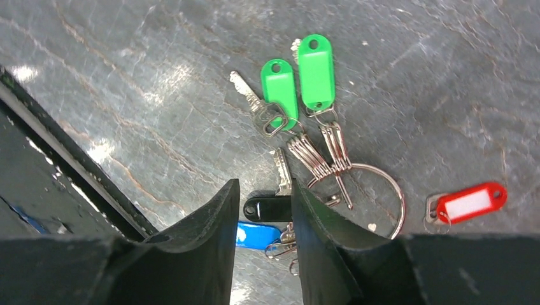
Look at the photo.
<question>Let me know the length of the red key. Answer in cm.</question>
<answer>around 4.9 cm</answer>
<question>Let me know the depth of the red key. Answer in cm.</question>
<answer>around 19.5 cm</answer>
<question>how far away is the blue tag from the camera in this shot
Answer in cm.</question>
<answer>around 22.3 cm</answer>
